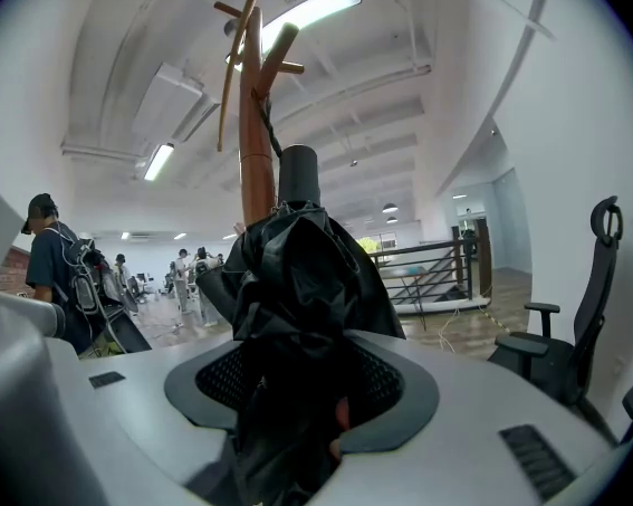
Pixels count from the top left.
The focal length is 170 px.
[INFO] the spot at (204,101) ↔ the black fabric at (298,284) distance (millimetres): 2117
[INFO] range the spot at (264,166) to the spot at (438,314) (millimetres): 2994
[INFO] the spot at (204,101) or the spot at (337,296) farther away: spot at (204,101)
[INFO] depth to the black fabric at (298,284) (millimetres): 88
[INFO] depth at the spot at (438,314) (millimetres): 2214
[INFO] real distance the spot at (337,296) to the spot at (201,163) (millimetres): 4057
[INFO] which nearer the spot at (264,166) or the spot at (338,299): spot at (338,299)
